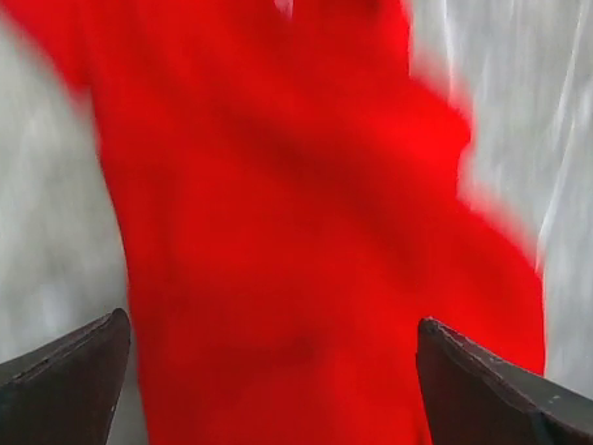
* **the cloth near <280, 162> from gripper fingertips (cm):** 10.4
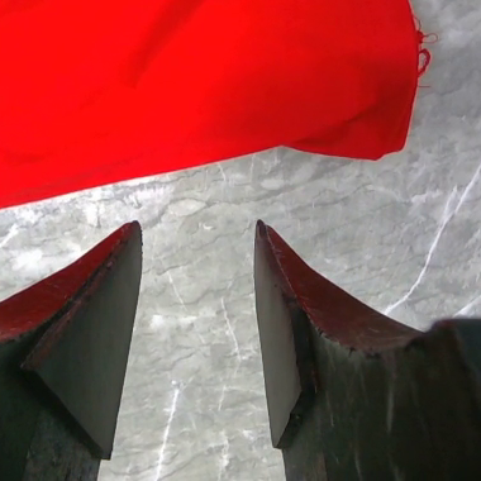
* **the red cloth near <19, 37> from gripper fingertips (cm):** 11.2
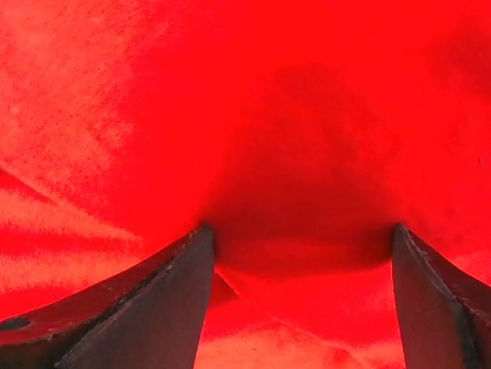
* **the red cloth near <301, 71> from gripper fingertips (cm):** 5.2
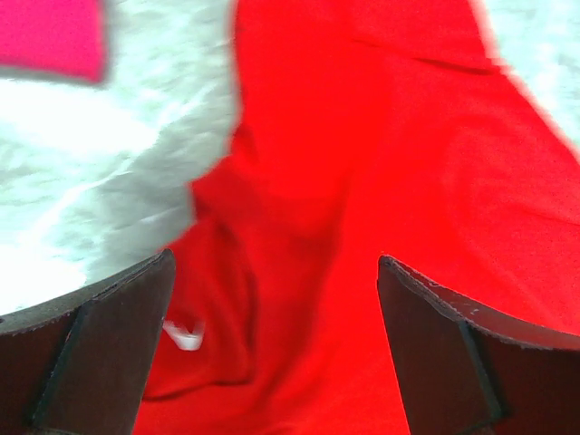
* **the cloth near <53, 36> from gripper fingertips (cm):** 13.4
